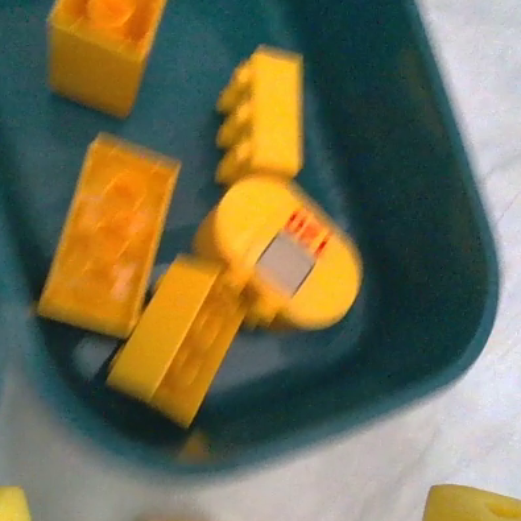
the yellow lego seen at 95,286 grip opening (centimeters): 3.2
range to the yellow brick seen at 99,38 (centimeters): 17.0
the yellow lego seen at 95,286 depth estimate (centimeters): 17.6
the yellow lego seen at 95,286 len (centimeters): 6.8
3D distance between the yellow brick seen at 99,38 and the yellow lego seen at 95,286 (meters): 0.082
